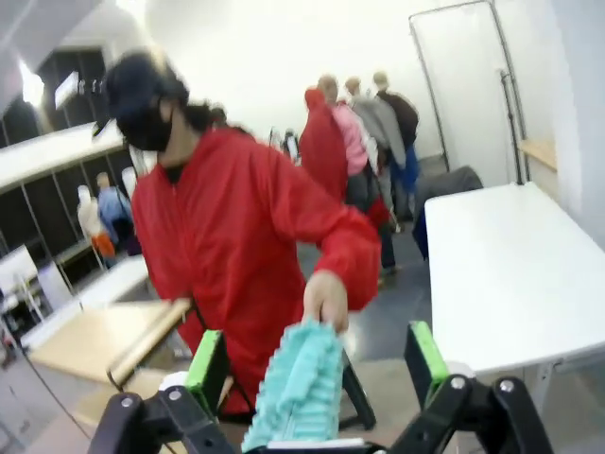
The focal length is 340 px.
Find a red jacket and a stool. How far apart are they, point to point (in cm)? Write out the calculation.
Red jacket: pixel (219, 234), depth ≈ 71.5 cm
Stool: pixel (366, 418), depth ≈ 137.9 cm
Offset across the image ≈ 96.0 cm
Depth offset = 137.9 − 71.5 = 66.4 cm
Distance = √(offset across the image² + depth offset²) = √(96.0² + 66.4²) = 116.7 cm
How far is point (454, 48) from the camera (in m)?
2.85
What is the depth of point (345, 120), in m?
2.29
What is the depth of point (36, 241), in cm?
532.8
